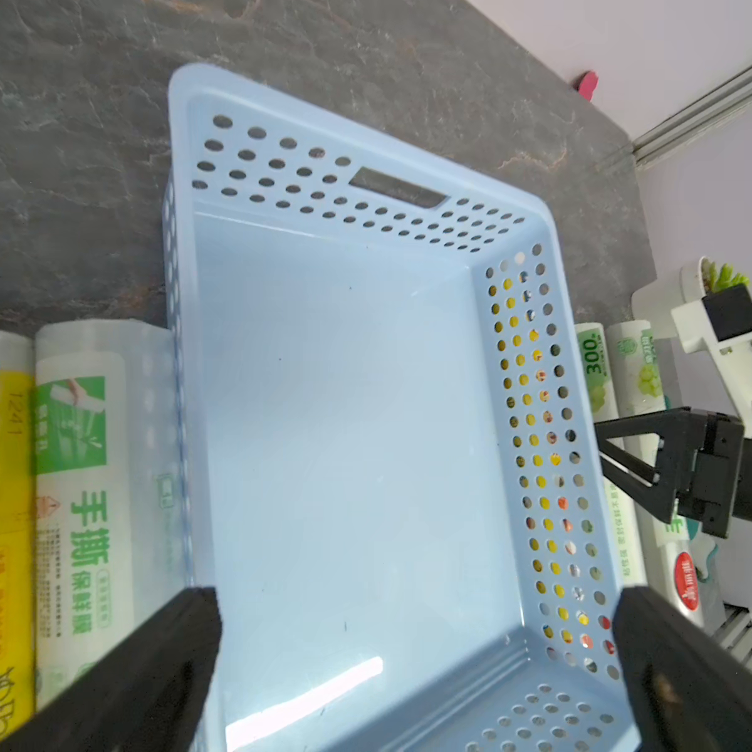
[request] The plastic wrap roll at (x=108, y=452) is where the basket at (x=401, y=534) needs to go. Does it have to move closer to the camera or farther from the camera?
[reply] closer
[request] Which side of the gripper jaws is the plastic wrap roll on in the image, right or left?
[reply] left
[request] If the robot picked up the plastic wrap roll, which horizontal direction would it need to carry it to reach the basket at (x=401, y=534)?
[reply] right
